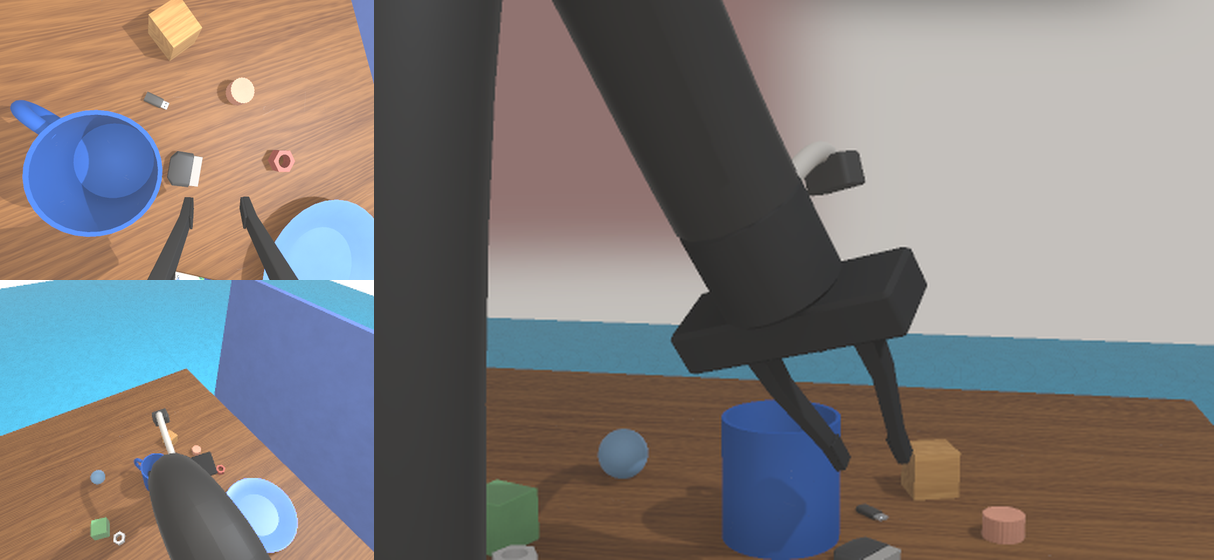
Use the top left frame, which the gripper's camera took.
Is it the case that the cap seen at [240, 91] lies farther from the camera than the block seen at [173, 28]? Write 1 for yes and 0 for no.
1
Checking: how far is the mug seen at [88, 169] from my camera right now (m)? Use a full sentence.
From where the picture was taken, the mug seen at [88, 169] is about 0.220 m away.
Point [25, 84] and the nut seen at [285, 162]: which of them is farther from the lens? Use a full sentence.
Comparing point [25, 84] with the nut seen at [285, 162], the object at greater depth is the nut seen at [285, 162].
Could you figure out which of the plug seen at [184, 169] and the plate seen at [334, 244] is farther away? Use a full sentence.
Looking at the plug seen at [184, 169] and the plate seen at [334, 244], the one further back is the plate.
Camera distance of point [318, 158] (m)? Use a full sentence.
The camera's distance to point [318, 158] comes out to 0.273 m.
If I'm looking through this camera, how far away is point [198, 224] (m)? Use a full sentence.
The camera's distance to point [198, 224] comes out to 0.244 m.
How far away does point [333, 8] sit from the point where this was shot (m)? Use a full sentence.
In this image, the depth of point [333, 8] is roughly 0.276 m.
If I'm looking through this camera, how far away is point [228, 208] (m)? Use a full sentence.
Point [228, 208] appears at a camera distance of 0.251 m.
